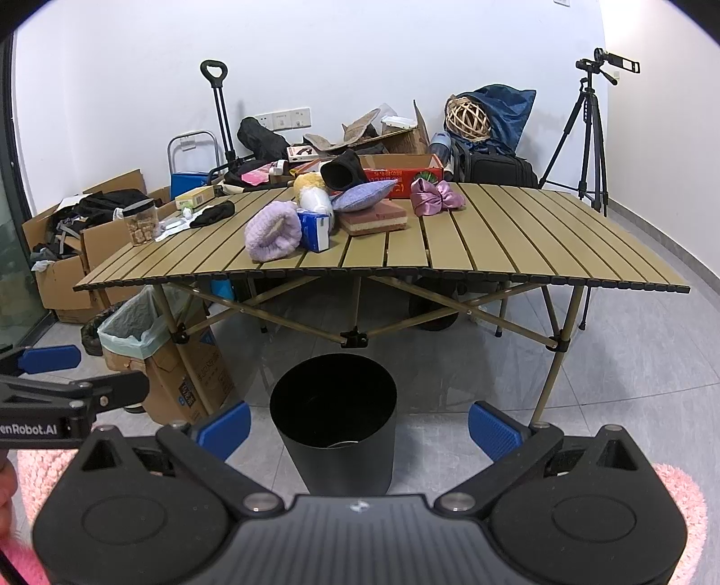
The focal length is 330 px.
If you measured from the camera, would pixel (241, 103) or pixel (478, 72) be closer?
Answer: Closer: pixel (478, 72)
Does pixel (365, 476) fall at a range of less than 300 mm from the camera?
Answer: no
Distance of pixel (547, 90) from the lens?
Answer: 1052 mm.
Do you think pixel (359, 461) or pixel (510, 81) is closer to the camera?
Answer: The closer one is pixel (359, 461).
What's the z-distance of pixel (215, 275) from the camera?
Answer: Somewhere near 471 mm.
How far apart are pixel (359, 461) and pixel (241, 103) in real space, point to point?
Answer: ~1558 mm
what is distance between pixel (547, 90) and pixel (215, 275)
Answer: It's about 1563 mm.
